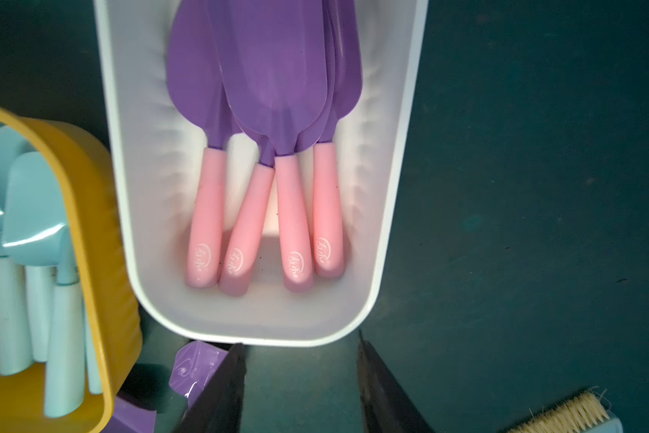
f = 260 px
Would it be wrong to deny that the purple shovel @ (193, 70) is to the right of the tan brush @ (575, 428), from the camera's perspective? No.
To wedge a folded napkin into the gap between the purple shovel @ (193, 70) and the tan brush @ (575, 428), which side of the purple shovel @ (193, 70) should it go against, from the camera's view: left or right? Right.
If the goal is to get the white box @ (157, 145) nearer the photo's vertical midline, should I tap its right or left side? Left.
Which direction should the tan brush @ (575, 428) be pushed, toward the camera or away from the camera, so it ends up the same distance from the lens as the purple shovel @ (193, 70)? Toward the camera.
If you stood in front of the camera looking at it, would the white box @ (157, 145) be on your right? Yes.
